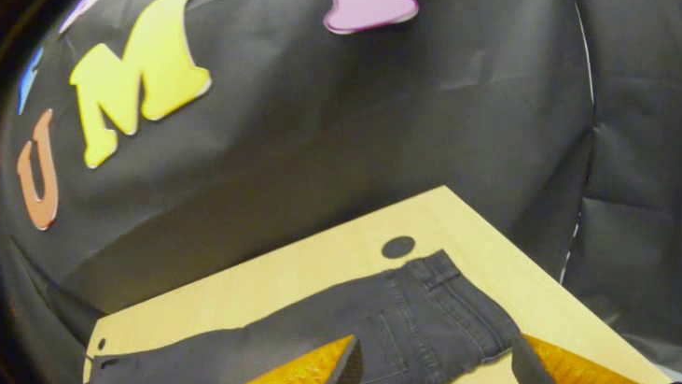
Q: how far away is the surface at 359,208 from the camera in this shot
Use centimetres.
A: 60.7
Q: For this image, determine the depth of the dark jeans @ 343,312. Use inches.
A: 12.9
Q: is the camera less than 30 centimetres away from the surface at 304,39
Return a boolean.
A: false
